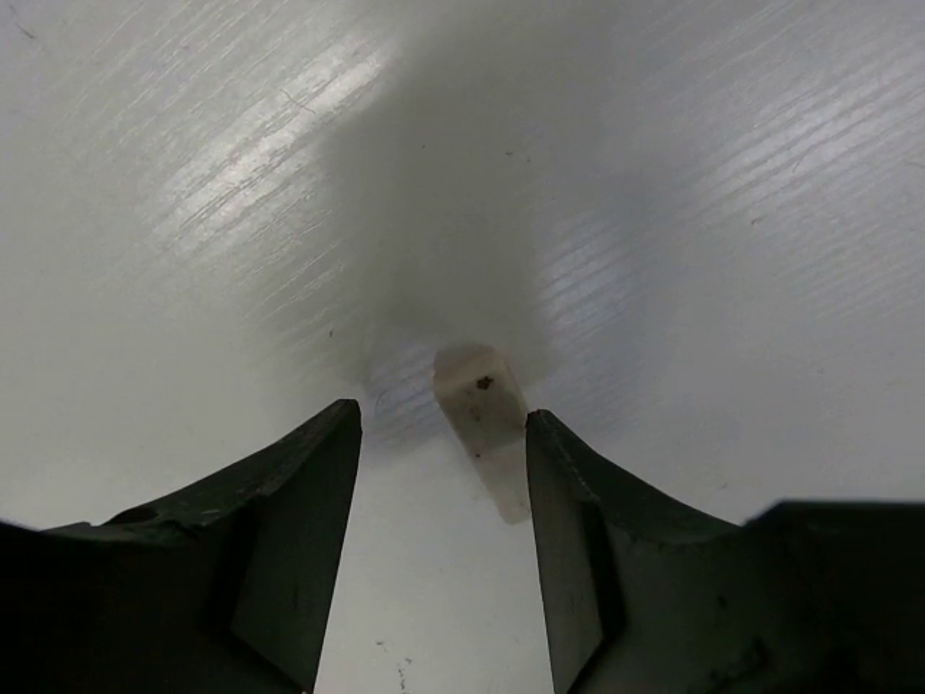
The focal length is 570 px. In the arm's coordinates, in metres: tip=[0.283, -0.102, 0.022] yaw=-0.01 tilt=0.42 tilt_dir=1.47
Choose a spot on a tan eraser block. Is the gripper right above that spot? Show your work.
Tan eraser block: pixel (477, 391)
Going straight down, the gripper lands at: (439, 409)
Error right in the picture ~ 0.010 m
Error up in the picture ~ 0.005 m
Picture right, in the arm's axes = (cos(yaw), sin(yaw)) = (cos(-0.01), sin(-0.01)) = (1.000, -0.010)
Picture up, in the arm's axes = (-sin(yaw), cos(yaw)) = (0.010, 1.000)
Move = error right * picture right + error up * picture up = 0.010 * (1.000, -0.010) + 0.005 * (0.010, 1.000) = (0.010, 0.005) m
Target = tip + move = (0.283, -0.102) + (0.010, 0.005) = (0.293, -0.097) m
Distance to move = sqrt(0.010**2 + 0.005**2) = 0.011 m
Lined up (within 0.02 m)? 0.011 < 0.02, so yes
